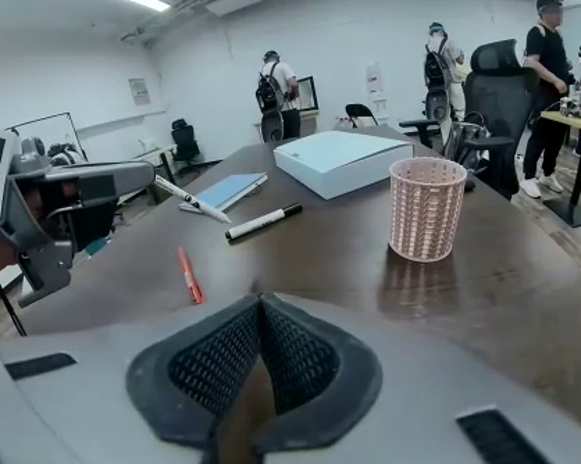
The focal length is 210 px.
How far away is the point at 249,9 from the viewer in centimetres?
238.8

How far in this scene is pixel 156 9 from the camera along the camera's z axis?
176.3 cm

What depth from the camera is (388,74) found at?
2749 millimetres

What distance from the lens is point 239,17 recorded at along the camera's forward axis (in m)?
2.49

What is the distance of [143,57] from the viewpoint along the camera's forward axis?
2.83 m

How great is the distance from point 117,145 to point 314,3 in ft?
14.28

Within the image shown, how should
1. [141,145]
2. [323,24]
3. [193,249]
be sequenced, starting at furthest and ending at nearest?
1. [141,145]
2. [323,24]
3. [193,249]

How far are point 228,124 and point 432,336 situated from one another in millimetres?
4311

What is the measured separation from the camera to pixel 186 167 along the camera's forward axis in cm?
413.4

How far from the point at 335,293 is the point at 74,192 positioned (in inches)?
10.49

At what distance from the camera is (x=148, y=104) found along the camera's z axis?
3.25 m

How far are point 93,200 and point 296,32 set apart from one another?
13.554 ft

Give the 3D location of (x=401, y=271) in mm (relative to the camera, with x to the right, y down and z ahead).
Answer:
(127, 48, 236)

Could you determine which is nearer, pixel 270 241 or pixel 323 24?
pixel 270 241

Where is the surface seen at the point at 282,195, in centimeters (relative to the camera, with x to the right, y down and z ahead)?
(-1.7, -8.2, 46.7)

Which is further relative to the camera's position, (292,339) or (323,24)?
(323,24)

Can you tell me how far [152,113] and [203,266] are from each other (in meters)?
4.88

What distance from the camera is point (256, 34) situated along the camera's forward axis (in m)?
2.66

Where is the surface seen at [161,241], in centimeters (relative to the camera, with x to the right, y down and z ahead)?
(-25.5, 2.6, 37.7)

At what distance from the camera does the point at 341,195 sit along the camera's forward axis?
416 millimetres

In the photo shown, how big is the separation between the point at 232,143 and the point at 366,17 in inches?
133.05

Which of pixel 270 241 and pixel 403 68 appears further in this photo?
pixel 403 68

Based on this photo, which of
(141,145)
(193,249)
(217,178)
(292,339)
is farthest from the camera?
(141,145)
